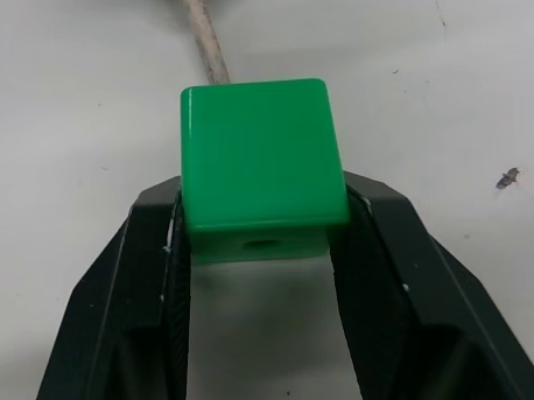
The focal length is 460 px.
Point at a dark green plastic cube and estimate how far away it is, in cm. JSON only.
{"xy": [260, 168], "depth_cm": 7.9}
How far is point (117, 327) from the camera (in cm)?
6.0
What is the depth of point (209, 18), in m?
0.12
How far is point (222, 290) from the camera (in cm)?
9.3
